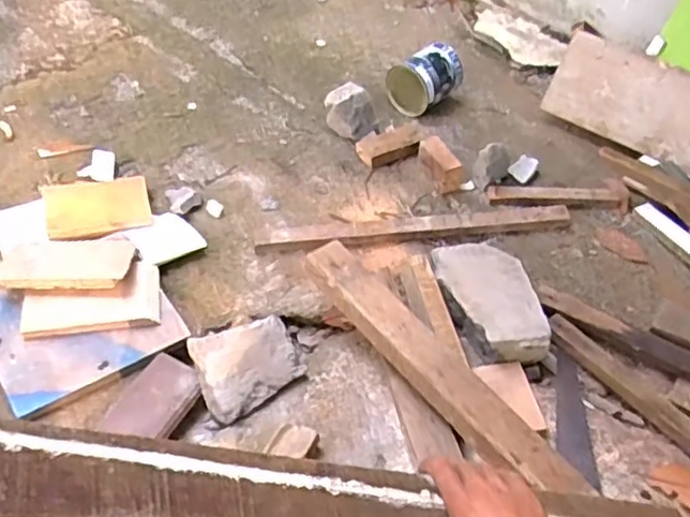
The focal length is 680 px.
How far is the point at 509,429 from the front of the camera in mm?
836

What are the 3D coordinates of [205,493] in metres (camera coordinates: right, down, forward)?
(-0.088, 0.149, 0.437)

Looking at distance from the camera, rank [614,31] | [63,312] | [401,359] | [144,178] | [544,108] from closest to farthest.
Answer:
[401,359] < [63,312] < [144,178] < [544,108] < [614,31]

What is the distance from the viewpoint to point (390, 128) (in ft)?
4.47

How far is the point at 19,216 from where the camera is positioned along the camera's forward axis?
1.14 metres

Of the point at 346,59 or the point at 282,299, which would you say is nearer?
the point at 282,299

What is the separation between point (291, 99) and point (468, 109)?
374 mm

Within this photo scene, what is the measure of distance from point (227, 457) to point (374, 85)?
1153mm

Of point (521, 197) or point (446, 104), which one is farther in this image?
point (446, 104)

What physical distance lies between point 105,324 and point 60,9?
1.02m

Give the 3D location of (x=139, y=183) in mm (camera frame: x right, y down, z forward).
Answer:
(-356, -130, 1200)

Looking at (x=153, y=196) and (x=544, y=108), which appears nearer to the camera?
(x=153, y=196)

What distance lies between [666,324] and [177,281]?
771 mm

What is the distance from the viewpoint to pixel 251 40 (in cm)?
157.3

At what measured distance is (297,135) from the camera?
135.6 cm

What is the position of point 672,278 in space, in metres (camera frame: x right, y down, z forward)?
(0.558, 0.034, 1.148)

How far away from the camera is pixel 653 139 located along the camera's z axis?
128.6cm

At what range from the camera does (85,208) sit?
1.15 metres

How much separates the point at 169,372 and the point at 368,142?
597 mm

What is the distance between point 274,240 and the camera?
113.9 centimetres

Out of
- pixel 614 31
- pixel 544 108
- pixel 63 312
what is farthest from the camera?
pixel 614 31

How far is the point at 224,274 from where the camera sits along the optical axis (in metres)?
1.13

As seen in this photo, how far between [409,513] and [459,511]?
0.157 feet
